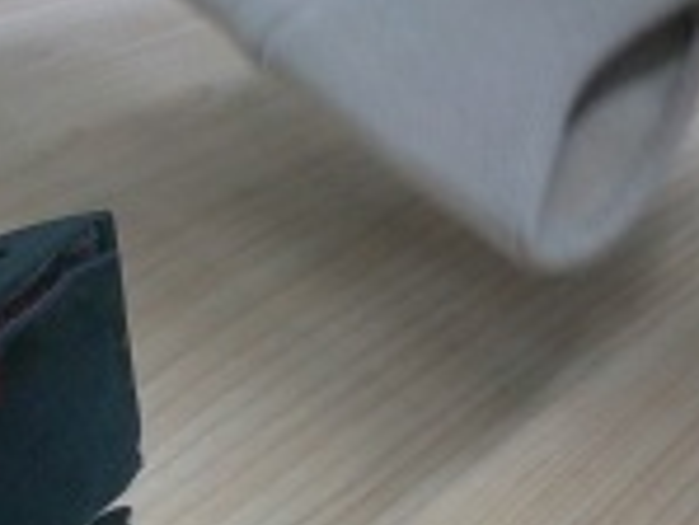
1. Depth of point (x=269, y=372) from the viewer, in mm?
211 millimetres
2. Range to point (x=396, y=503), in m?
0.178 metres
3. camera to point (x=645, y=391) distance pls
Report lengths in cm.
19.6 centimetres
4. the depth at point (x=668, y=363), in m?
0.202 metres
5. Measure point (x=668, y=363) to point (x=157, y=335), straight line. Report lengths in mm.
107 millimetres
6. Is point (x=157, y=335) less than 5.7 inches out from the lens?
no
